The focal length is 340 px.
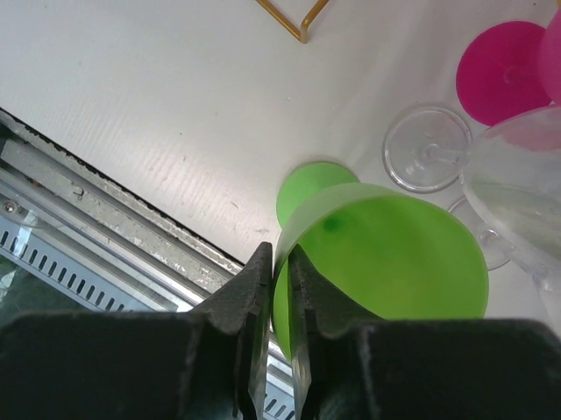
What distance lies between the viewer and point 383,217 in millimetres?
174

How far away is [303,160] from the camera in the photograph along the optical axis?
11.24 inches

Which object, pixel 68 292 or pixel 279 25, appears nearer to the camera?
pixel 279 25

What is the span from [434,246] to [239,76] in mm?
201

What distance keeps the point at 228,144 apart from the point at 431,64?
0.563ft

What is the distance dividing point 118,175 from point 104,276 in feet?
0.335

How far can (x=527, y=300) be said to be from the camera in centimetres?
29.5

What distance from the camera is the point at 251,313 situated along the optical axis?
7.7 cm

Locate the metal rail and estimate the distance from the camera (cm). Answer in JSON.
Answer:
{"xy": [105, 219], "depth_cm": 31.5}

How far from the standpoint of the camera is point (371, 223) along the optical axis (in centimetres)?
18.0

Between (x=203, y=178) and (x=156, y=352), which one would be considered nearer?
(x=156, y=352)

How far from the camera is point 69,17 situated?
0.908 ft

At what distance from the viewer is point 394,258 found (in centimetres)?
17.0

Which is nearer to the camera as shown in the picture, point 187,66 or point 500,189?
point 500,189

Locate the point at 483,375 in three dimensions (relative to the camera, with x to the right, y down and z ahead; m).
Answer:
(0.018, 0.015, 0.030)

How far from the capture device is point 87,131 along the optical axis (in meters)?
0.298

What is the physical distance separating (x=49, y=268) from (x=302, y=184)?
0.859 feet

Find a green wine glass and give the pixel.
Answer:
[394,254]

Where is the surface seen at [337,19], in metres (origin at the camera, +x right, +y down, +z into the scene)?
(0.041, -0.145, 0.258)
